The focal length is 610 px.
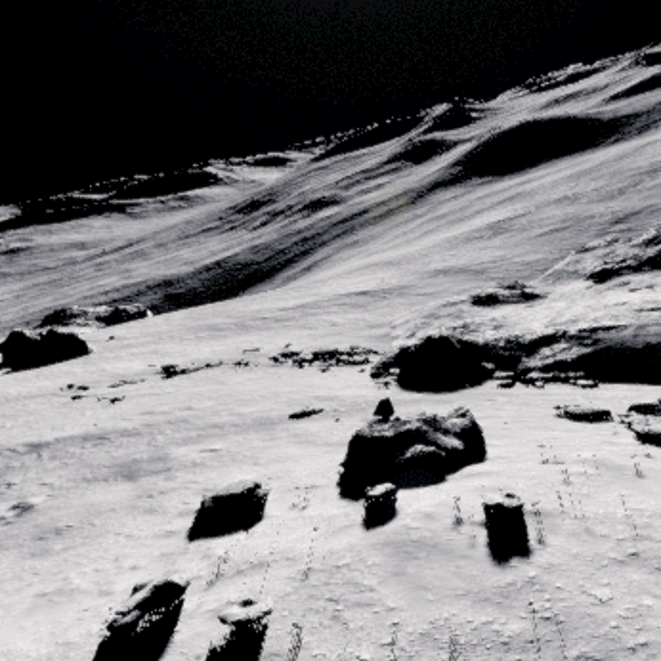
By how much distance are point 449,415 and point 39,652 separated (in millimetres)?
8137

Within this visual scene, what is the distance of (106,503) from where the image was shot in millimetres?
14573

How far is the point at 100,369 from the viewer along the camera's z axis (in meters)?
38.6

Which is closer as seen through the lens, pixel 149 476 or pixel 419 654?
pixel 419 654

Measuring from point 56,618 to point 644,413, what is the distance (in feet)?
42.4

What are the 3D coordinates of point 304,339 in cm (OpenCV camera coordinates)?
(-146, 61, 4089)

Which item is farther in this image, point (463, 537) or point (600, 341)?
point (600, 341)

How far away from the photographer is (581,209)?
71086 mm

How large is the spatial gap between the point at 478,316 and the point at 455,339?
472 inches

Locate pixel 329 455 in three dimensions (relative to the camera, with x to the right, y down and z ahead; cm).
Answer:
(6, 286, 1397)

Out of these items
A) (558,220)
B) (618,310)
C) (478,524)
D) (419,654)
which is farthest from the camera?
(558,220)

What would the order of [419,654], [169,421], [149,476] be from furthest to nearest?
[169,421] → [149,476] → [419,654]

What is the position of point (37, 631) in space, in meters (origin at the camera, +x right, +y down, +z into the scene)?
(-3.90, 4.09, 8.80)

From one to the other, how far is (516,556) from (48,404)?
86.7 ft

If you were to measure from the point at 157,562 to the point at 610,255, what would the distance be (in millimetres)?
38315

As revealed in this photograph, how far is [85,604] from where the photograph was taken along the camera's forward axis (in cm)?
924

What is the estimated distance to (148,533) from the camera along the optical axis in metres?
11.8

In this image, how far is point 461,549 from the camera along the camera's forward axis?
7551mm

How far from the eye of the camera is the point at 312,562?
8.09 m

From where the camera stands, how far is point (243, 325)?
50.4m

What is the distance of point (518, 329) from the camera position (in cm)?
2924

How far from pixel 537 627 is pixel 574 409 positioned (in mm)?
9888

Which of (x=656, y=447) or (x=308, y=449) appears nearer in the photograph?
(x=656, y=447)
